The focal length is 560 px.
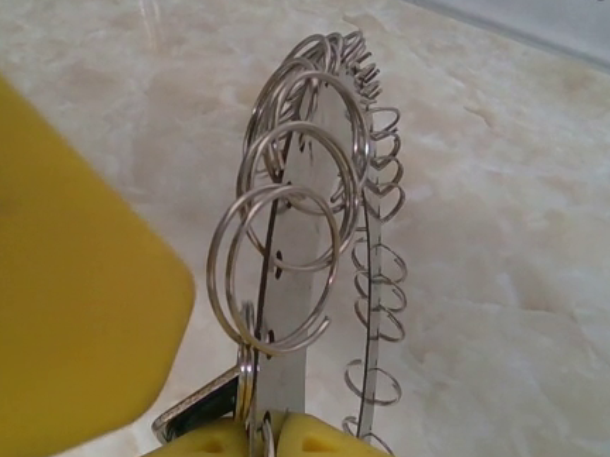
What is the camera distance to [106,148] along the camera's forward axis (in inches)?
16.30

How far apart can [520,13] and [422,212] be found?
27.3cm

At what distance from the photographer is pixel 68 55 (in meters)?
0.49

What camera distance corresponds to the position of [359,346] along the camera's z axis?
1.054ft

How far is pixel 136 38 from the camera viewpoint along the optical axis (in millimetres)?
506

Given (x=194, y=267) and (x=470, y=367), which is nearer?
(x=470, y=367)

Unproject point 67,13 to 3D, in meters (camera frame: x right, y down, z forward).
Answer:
(-0.234, -0.212, 0.530)

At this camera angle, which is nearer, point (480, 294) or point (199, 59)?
point (480, 294)

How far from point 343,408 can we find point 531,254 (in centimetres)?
16.4

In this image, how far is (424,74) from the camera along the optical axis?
0.48 meters

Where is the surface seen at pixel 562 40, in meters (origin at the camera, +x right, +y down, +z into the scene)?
(0.236, -0.173, 0.530)

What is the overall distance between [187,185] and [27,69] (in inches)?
8.24

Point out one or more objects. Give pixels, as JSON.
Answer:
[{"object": "keyring", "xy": [288, 380]}]

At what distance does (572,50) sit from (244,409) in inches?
21.66

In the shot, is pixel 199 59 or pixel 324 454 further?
pixel 199 59

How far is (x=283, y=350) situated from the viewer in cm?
8.1

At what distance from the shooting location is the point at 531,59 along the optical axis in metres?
0.50

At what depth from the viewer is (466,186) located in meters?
0.40
